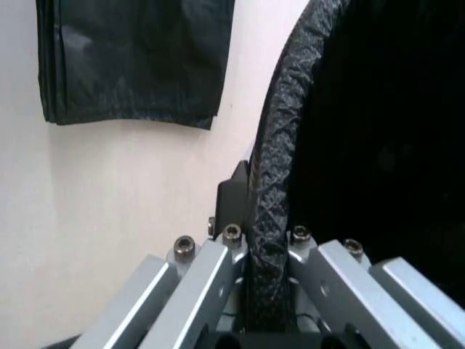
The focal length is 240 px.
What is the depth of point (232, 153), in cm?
59.2
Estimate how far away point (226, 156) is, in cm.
58.2
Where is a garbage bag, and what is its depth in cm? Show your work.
Location: (118, 58)
Edges: (39, 64), (226, 64)
Apparent size = 226 - 39 = 187 px
Actual size: about 30.3 cm
Depth = focal length * actual size / apparent size = 240 * 30.3 / 187 = 38.9 cm
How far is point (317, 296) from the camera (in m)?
0.081
